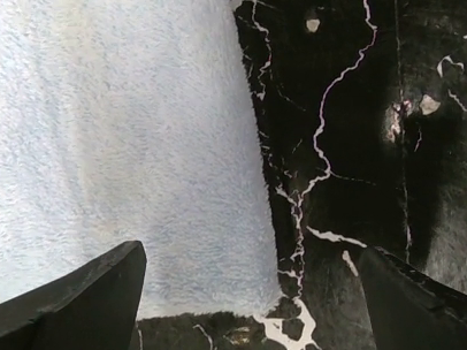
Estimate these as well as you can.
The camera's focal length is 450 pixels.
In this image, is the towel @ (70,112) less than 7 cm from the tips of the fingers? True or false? false
